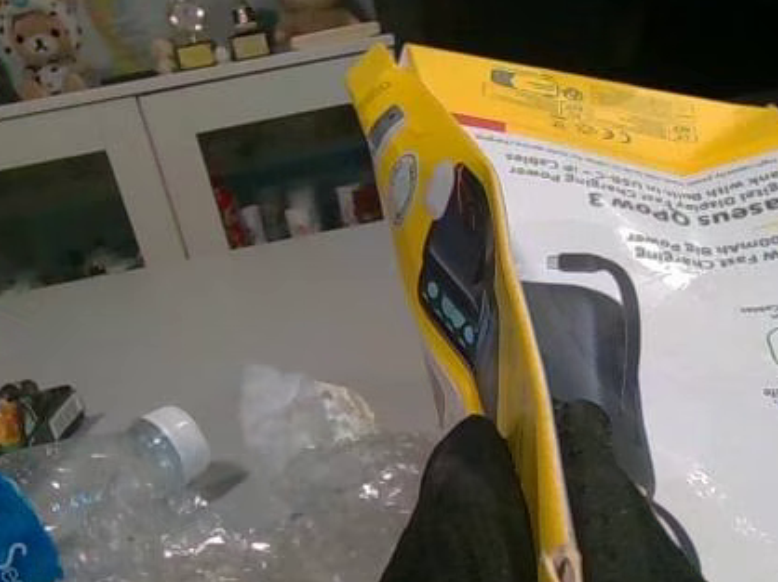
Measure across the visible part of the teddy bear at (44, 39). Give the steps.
Actual size ≈ 12.6 cm
Edge pixels: (3, 47), (81, 33)
Size in the image = √((81 - 3)² + (47 - 33)²) = 79 px
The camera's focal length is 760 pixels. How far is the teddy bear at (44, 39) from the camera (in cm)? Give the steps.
Depth = focal length × actual size / size in the image = 760 × 12.6 / 79 = 121.2 cm
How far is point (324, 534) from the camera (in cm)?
18.8
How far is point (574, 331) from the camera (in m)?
0.141
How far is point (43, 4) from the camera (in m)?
1.190
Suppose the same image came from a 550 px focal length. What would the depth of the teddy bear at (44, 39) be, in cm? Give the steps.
Depth = focal length × actual size / size in the image = 550 × 12.6 / 79 = 87.7 cm
